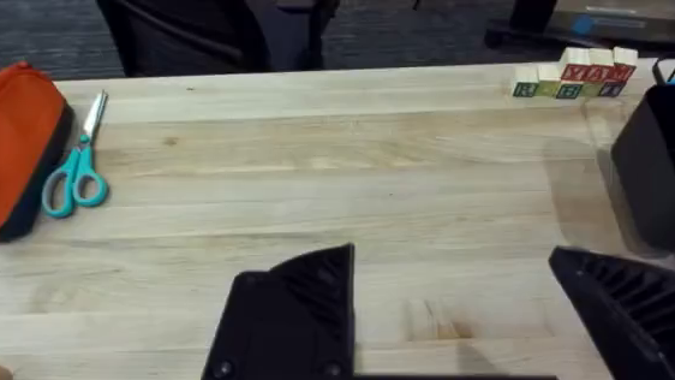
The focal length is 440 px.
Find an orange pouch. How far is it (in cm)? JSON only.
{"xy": [24, 113], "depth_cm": 56.5}
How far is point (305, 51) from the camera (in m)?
1.140
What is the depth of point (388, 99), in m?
0.636
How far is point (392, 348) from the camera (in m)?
0.475
